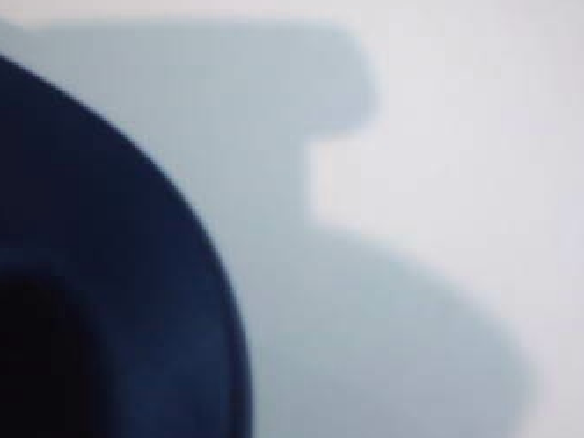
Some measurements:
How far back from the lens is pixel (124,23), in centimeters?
about 19.1 centimeters

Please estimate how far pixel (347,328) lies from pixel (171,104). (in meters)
about 0.066 meters

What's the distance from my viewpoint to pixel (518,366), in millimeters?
about 186 millimeters

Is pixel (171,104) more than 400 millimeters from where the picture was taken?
no

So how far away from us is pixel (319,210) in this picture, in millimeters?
about 187 millimeters

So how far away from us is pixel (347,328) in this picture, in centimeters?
about 18.4 centimeters

